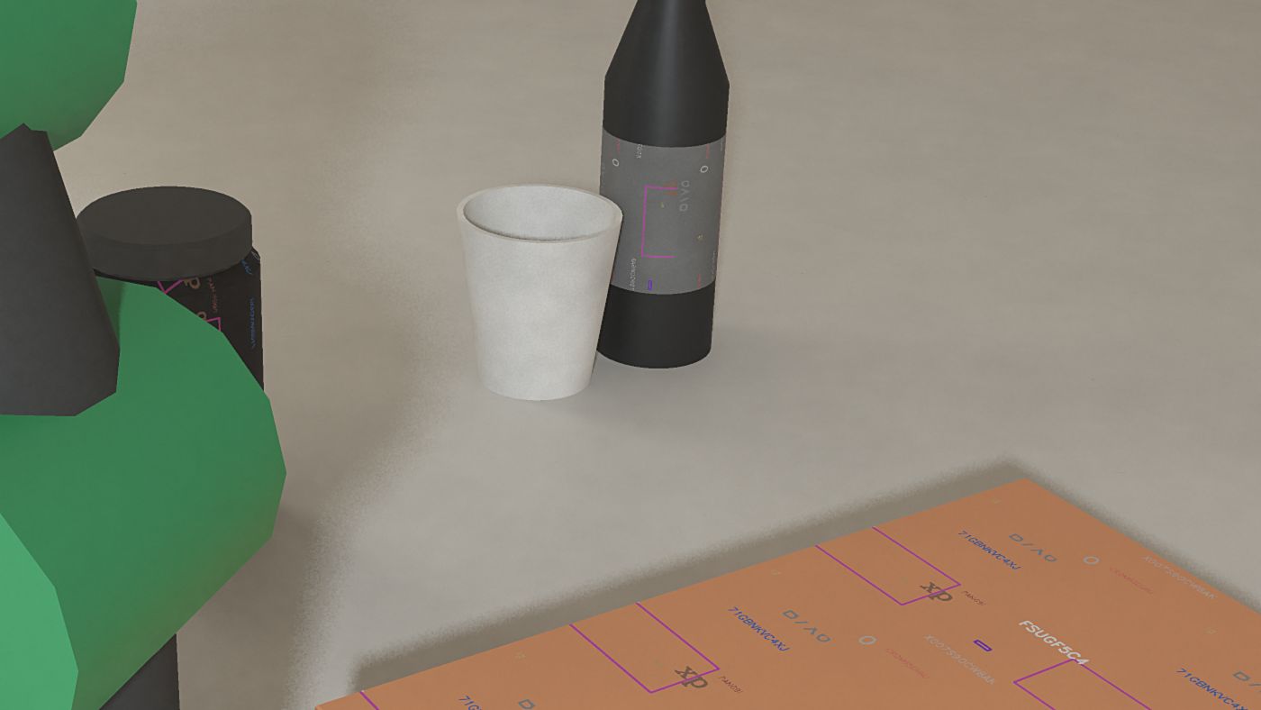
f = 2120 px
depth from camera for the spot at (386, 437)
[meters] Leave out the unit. 0.962
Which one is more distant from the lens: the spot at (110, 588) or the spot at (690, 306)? spot at (690, 306)
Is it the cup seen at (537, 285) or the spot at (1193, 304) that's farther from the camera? spot at (1193, 304)
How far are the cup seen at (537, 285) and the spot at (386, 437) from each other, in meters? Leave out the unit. 0.098
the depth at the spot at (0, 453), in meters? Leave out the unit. 0.433
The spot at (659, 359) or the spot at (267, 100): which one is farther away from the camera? spot at (267, 100)
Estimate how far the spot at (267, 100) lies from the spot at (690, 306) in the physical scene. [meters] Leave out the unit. 0.471
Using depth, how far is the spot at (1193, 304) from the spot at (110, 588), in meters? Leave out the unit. 0.826
